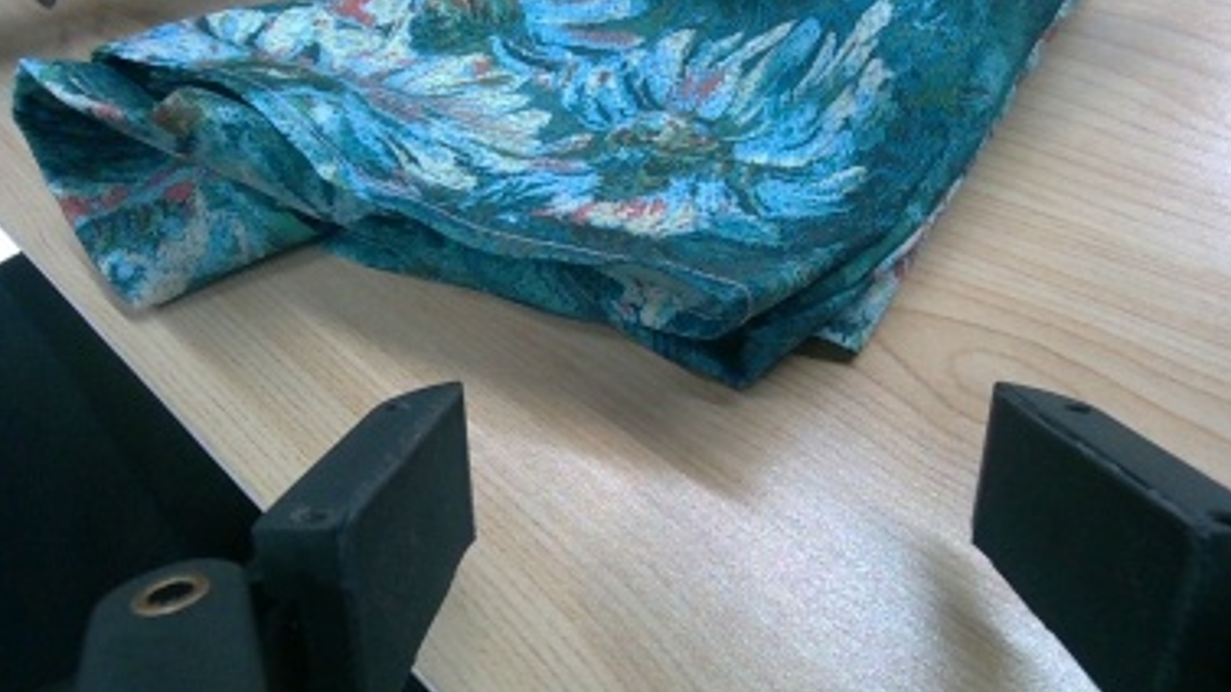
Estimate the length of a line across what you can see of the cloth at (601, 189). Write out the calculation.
Real span ≈ 21.2 cm
Edges: (50, 189), (951, 189)
Apparent span = 951 − 50 = 901 px
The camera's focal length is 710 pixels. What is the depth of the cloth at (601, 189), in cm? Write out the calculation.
Depth = focal length × real span ÷ apparent span = 710 × 21.2 ÷ 901 = 16.7 cm
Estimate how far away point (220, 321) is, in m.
0.169
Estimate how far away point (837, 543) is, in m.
0.117
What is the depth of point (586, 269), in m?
0.134
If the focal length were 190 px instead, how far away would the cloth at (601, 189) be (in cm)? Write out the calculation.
Depth = focal length × real span ÷ apparent span = 190 × 21.2 ÷ 901 = 4.5 cm
